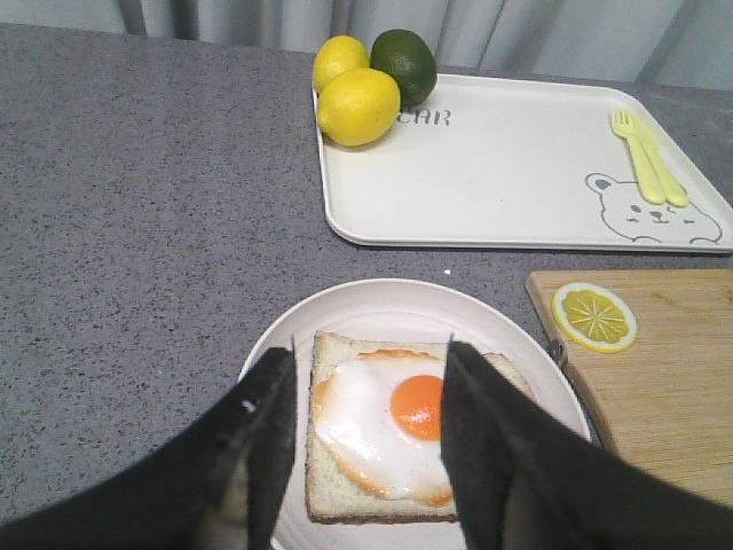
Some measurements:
How far do you reckon the point at x=504, y=109 is from the point at x=377, y=49 in cm?
15.6

What is the direct line distance between the point at x=394, y=104 and the point at x=149, y=463 in cm?
45.9

Depth-wise, the point at x=504, y=109 or the point at x=149, y=463: which comes first?
point at x=149, y=463

Quick one: the point at x=322, y=399 or the point at x=377, y=49, which is farther out from the camera?
point at x=377, y=49

Please compute the straight-line distance between the point at x=527, y=452 and the point at x=510, y=197. (in cm)
44.0

Along the viewing direction, how far away is the point at x=510, y=197 in cm?
49.8

the point at x=527, y=452 further than 10 centimetres from cam
No.

What distance is the point at x=394, y=104 from the camera at in cm?
50.0

